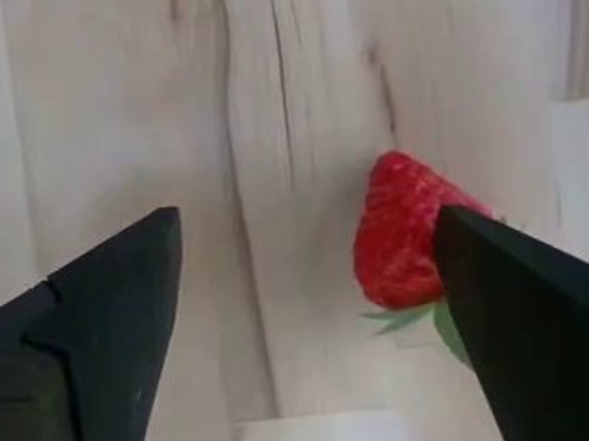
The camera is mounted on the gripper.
(1) How far to go forward till I'm level with the strawberry seen at (410, 192)?
Solution: 1.1 cm
(2) Compute the x-y correction (gripper frame, no approach) needed to point the gripper at the strawberry seen at (410, 192).
Solution: Right: 1.8 cm, then up: 0.4 cm
